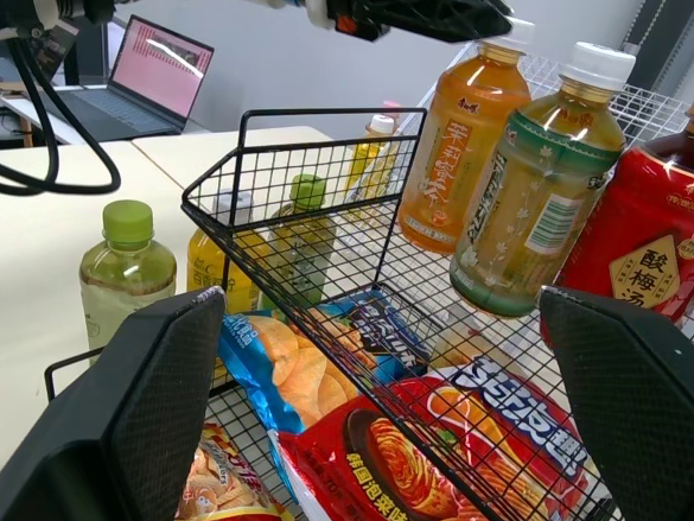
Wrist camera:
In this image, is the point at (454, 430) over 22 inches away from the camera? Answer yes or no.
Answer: No.
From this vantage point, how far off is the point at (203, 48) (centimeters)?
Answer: The camera is 106.5 centimeters from the point at (203, 48).
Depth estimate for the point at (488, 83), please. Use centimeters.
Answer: It's roughly 27.6 centimeters from the lens.
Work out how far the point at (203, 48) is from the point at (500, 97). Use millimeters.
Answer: approx 979 millimeters
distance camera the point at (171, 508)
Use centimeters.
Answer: Somewhere near 7.2 centimeters.
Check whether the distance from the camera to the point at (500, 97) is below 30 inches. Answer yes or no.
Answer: Yes.
